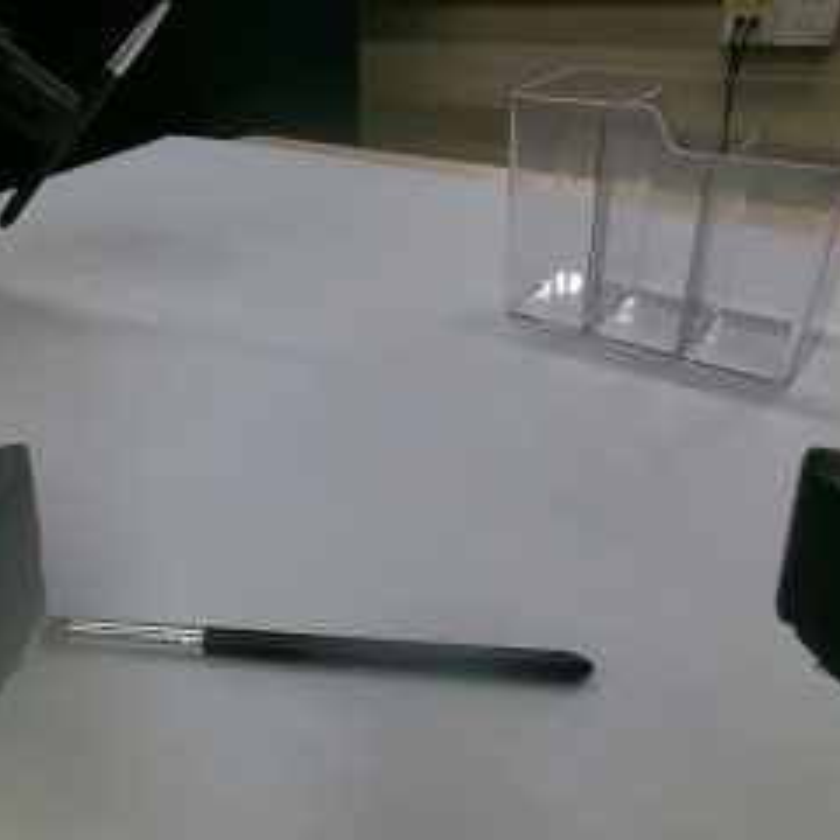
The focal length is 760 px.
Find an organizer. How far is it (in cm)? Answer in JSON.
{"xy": [687, 176], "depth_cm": 27.9}
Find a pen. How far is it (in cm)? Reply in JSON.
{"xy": [435, 656], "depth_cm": 20.1}
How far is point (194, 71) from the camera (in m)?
1.216
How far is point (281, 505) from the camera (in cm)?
26.3
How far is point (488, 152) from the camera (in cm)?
172.5
